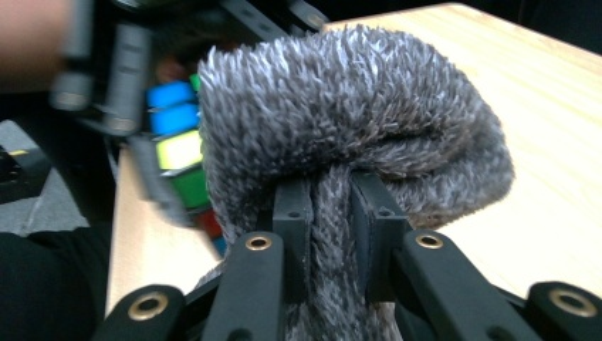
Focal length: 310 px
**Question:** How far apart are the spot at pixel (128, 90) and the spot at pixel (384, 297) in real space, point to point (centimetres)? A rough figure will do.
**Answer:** 12 centimetres.

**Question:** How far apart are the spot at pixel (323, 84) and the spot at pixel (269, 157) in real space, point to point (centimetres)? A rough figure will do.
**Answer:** 2 centimetres.

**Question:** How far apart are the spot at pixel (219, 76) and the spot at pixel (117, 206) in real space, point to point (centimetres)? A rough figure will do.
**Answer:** 22 centimetres.

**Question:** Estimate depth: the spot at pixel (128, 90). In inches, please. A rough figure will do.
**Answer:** 5 inches.

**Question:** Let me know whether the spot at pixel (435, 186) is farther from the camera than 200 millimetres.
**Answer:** No.

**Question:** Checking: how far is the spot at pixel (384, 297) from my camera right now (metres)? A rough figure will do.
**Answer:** 0.08 metres.

